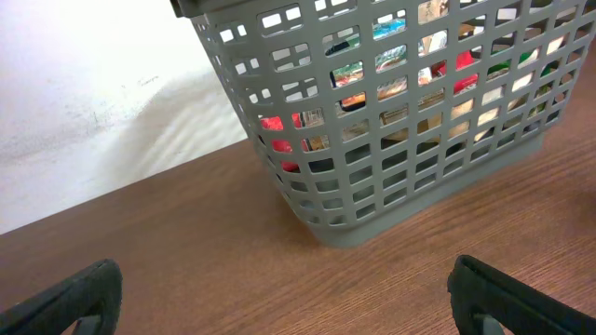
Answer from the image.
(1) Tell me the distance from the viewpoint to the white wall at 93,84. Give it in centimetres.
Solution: about 50.1 centimetres
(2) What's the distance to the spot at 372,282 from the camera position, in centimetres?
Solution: about 28.4 centimetres
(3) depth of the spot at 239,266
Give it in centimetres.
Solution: about 34.2 centimetres
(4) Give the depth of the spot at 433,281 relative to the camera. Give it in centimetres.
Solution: about 27.0 centimetres
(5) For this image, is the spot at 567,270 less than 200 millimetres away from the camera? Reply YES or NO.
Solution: NO
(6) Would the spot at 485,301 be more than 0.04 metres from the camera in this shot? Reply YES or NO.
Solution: YES
